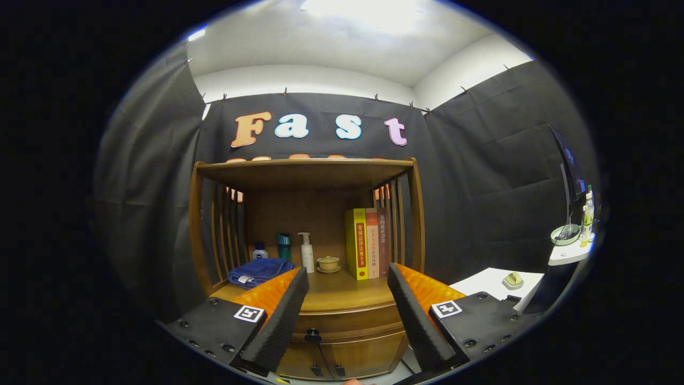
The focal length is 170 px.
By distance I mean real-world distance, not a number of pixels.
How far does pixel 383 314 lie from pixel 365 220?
14.54 inches

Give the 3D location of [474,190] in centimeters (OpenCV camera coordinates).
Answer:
(116.8, -9.3, 130.7)

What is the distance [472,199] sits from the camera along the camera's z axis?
4.353 ft

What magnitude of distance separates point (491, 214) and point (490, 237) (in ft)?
0.737

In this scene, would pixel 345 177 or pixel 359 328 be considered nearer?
pixel 359 328

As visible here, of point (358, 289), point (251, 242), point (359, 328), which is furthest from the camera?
point (251, 242)

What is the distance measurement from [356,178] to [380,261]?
1.178ft

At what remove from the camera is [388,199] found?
66.9 centimetres

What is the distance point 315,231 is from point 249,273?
0.379 metres

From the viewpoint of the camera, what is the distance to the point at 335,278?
623 millimetres

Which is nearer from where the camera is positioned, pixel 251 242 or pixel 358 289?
pixel 358 289

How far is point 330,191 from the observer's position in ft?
2.715

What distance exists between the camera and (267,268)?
0.520 metres

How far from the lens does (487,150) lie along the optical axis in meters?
1.165

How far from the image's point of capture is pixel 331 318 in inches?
13.84

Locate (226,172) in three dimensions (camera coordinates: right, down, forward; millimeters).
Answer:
(-356, -89, 424)

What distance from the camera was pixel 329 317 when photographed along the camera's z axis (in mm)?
351

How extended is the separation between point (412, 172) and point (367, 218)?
9.72 inches

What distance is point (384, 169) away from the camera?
20.65 inches

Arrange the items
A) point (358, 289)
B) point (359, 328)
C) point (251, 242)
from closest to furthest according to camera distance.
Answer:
point (359, 328)
point (358, 289)
point (251, 242)

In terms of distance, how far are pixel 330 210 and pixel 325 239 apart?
0.154 metres

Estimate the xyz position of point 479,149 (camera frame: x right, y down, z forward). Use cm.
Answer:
(125.1, -53.8, 125.5)

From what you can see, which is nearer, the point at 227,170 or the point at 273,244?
the point at 227,170
